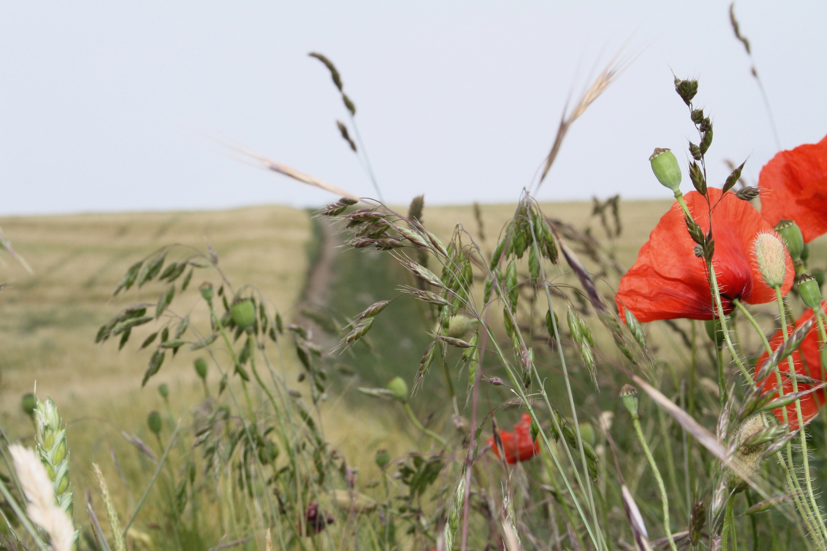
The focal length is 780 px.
Question: Measure the red poppy flower seen at column 686, row 272 for me, longest side.
Answer: It measures roughly 6.3 cm.

Question: Estimate how far from the lens the red poppy flower seen at column 686, row 272 is.
Answer: The red poppy flower seen at column 686, row 272 sits about 28.0 cm away.

